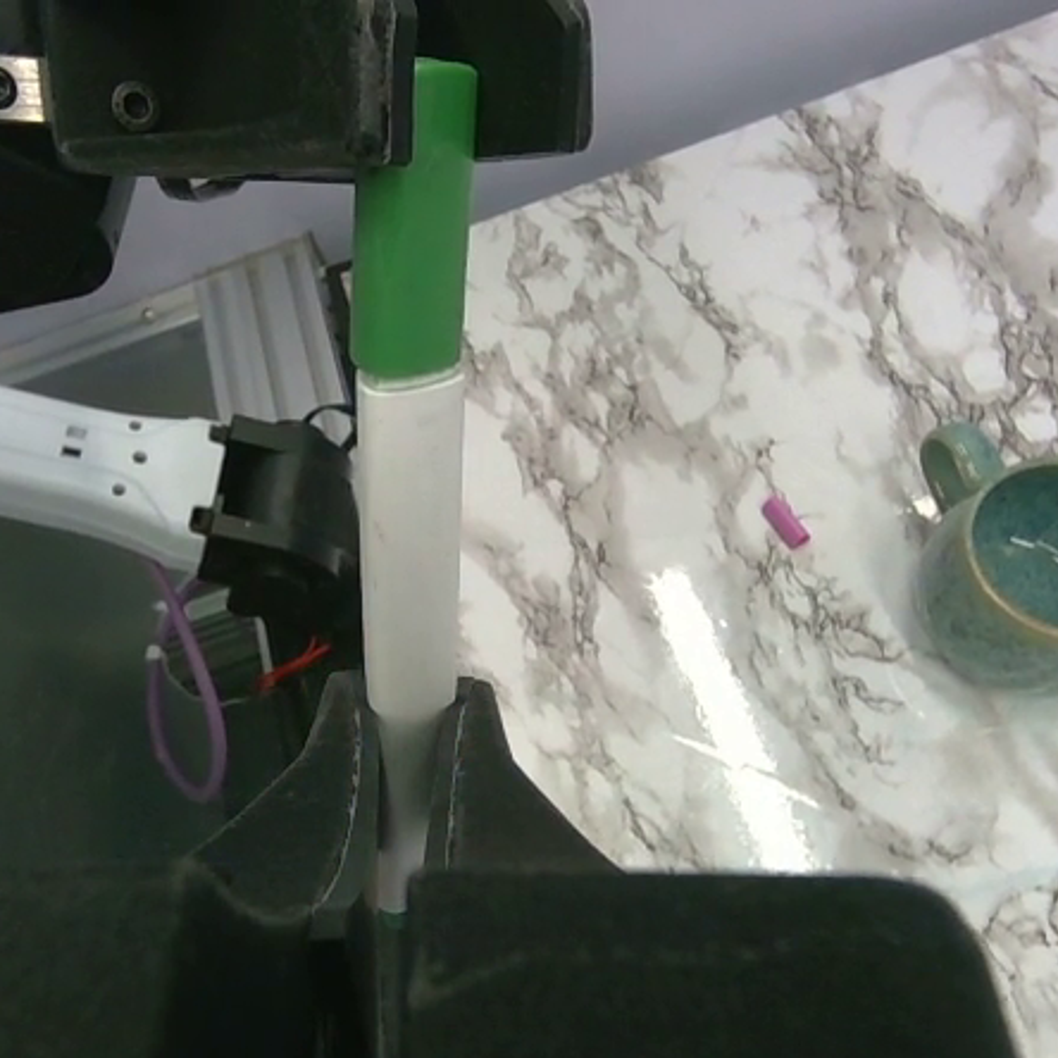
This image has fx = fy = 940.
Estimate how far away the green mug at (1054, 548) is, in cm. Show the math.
Physical size ≈ 10.9 cm
Opposite edges: (1052, 692), (1056, 459)
Size in the image = √((1056 - 1052)² + (692 - 459)²) = 233 px
Distance from the camera = focal length × physical size / size in the image = 940 × 10.9 / 233 = 44.0 cm
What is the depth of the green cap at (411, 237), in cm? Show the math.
Physical size ≈ 2.9 cm
Opposite edges: (404, 376), (421, 60)
Size in the image = √((421 - 404)² + (376 - 60)²) = 316 px
Distance from the camera = focal length × physical size / size in the image = 940 × 2.9 / 316 = 8.6 cm
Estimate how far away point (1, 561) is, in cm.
63.5
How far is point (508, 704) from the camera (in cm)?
52.4
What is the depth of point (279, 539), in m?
0.430
